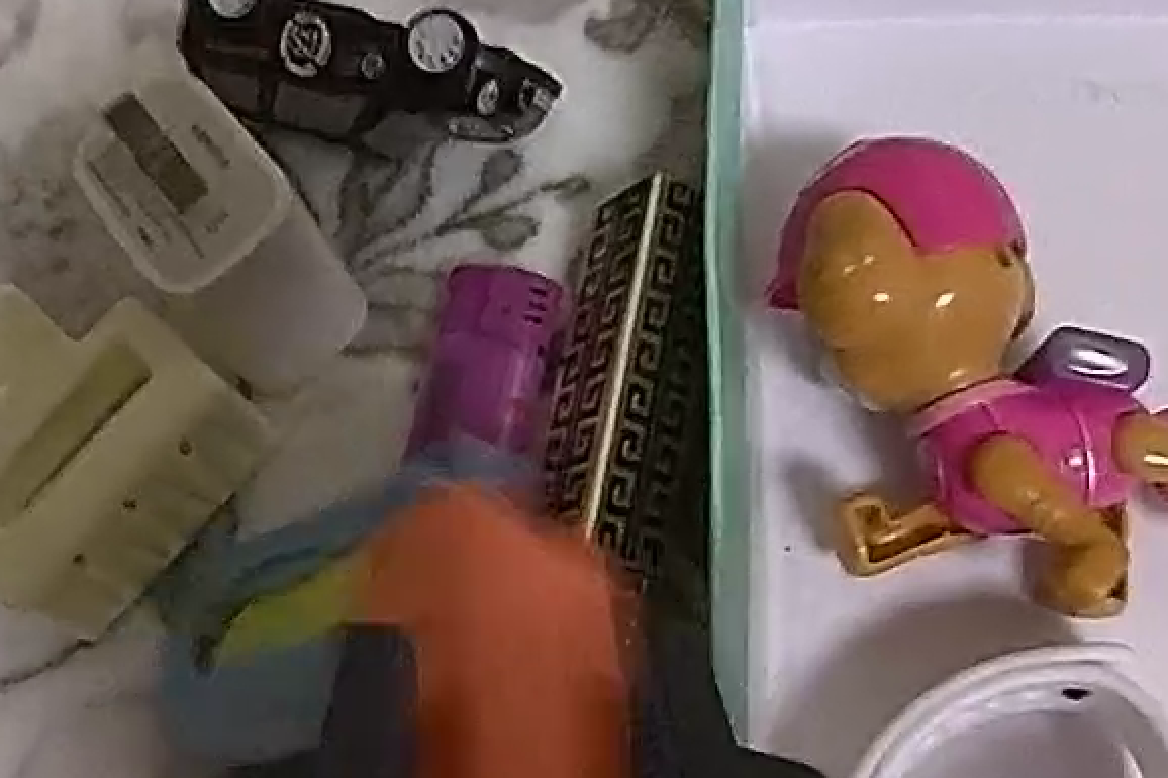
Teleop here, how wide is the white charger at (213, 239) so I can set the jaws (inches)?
1.1 in
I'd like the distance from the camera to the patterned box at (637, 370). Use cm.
19.4 cm
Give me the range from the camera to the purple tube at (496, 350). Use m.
0.205 m
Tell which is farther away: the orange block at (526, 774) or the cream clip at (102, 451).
The cream clip
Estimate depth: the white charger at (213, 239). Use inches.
7.4 in
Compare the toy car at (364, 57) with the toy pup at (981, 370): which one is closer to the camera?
The toy pup
